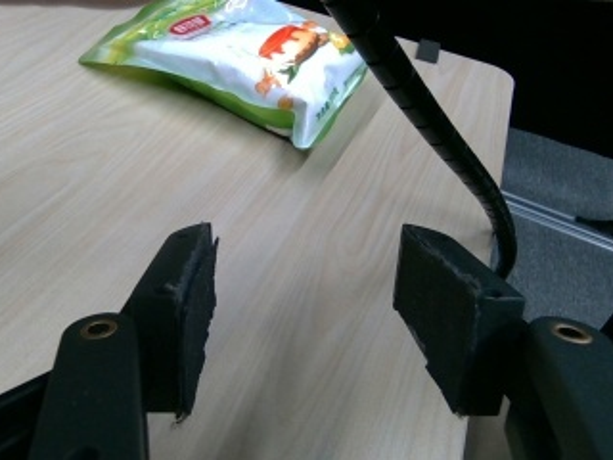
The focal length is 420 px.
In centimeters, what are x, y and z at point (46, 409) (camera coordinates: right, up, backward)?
(-3.2, -2.2, -4.9)

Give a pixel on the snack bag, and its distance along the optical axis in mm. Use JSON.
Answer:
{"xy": [248, 50], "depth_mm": 271}

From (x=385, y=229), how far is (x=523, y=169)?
4.722 feet

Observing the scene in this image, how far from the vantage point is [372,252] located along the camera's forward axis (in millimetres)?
229

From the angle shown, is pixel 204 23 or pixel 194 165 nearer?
pixel 194 165

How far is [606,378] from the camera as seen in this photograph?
6.1cm

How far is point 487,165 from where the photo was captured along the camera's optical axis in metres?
0.303

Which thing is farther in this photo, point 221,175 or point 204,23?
point 204,23

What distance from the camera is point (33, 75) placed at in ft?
0.940

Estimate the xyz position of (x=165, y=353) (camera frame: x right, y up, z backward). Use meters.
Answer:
(-0.025, -0.022, -0.071)

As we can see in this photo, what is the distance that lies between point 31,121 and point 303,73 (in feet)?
0.586

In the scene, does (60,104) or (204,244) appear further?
(60,104)

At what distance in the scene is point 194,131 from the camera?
0.896ft

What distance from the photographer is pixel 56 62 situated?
0.304 m

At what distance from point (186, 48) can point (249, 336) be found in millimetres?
201

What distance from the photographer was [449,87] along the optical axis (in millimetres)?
375

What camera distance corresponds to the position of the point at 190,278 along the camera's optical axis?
0.078 meters

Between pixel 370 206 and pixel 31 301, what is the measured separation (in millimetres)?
184
